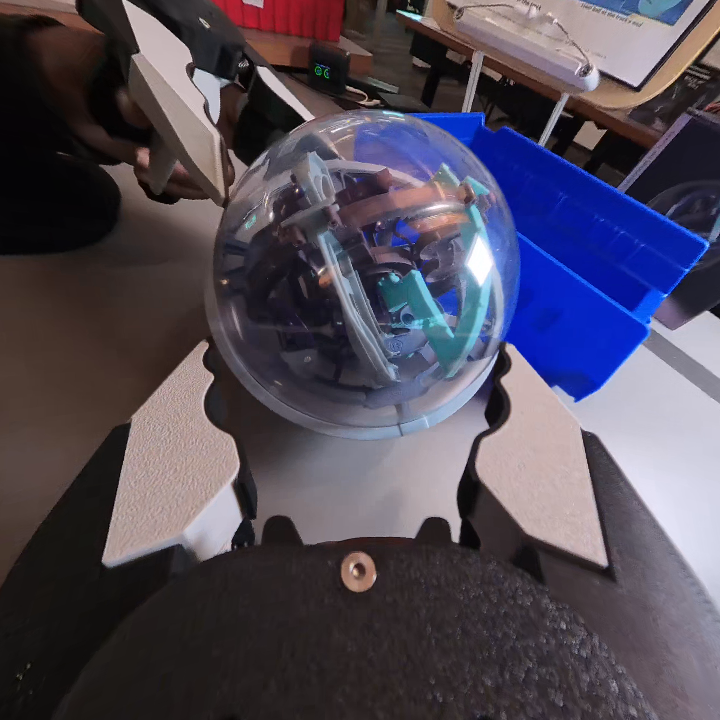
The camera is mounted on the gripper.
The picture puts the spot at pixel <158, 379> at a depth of 19.8 cm.
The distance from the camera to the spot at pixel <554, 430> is 8.1 cm.
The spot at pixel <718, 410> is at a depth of 30.6 cm.
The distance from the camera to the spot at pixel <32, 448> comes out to 16.2 cm.
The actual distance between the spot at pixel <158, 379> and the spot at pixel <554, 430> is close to 21.8 cm.
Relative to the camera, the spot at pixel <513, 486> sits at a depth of 6.7 cm.
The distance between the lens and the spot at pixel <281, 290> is 10.8 cm.
